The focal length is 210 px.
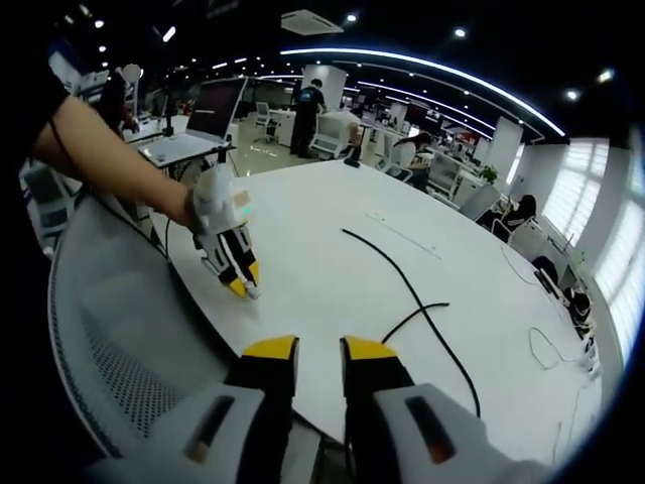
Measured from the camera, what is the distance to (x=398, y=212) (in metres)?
0.779

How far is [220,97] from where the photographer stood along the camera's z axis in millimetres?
564

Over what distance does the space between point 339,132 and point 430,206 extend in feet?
7.593

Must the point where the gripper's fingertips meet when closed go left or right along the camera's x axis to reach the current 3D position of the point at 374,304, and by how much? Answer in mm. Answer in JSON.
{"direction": "right", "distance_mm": 99}

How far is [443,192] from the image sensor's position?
2.677 m

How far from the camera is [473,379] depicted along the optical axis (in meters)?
0.273

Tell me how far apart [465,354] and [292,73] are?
7.144 m

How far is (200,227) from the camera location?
0.239 meters

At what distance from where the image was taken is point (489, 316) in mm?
417

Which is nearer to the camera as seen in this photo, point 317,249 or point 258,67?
point 317,249

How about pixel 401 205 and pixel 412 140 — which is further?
pixel 412 140

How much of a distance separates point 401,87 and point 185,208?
21.495 feet

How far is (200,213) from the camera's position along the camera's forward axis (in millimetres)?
212

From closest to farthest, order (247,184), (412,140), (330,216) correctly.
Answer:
(330,216) < (247,184) < (412,140)

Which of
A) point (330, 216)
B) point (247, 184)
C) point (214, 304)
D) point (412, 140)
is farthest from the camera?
point (412, 140)

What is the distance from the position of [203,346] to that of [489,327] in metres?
0.620

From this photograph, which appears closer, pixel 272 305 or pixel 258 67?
pixel 272 305

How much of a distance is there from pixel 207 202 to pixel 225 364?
0.736 ft

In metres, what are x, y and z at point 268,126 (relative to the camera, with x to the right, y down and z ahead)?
(-1.194, -2.631, 4.128)

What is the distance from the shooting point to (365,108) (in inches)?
122.78

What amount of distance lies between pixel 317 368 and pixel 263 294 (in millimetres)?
163

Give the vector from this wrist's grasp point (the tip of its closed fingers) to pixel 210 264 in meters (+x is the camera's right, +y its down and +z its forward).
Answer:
(-0.154, -0.035, 0.131)

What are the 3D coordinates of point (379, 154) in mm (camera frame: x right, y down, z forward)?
(1461, -2285, 4952)

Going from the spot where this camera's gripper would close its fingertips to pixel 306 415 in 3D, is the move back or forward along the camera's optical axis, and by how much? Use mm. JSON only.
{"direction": "forward", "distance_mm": 89}

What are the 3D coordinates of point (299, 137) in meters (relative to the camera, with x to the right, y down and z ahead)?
(-0.419, -2.011, 3.642)

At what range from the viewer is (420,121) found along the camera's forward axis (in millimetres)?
2644

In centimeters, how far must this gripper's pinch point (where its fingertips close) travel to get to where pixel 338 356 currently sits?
20.9
